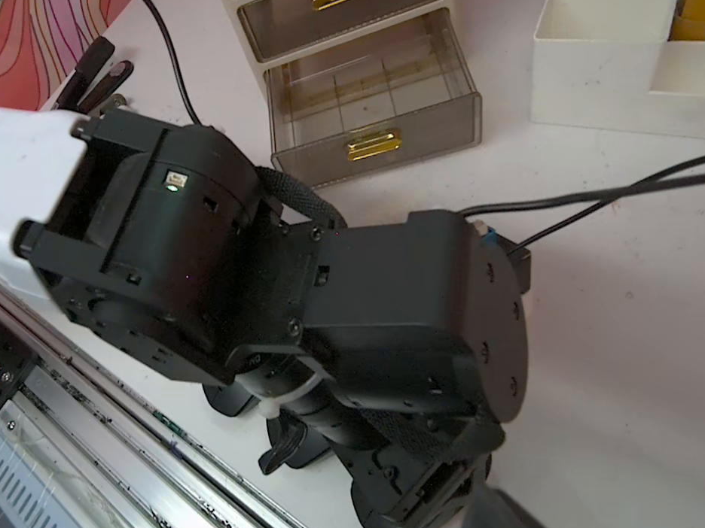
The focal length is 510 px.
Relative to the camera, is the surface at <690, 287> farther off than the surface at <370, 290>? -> Yes.
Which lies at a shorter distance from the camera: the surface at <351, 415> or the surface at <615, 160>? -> The surface at <351, 415>.
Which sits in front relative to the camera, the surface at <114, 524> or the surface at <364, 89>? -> The surface at <114, 524>.
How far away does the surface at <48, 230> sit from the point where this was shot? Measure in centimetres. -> ~15.9 centimetres.
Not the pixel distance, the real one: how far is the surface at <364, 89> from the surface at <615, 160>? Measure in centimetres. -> ~24.3 centimetres.
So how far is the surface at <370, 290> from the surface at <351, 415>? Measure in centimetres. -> ~12.3 centimetres.
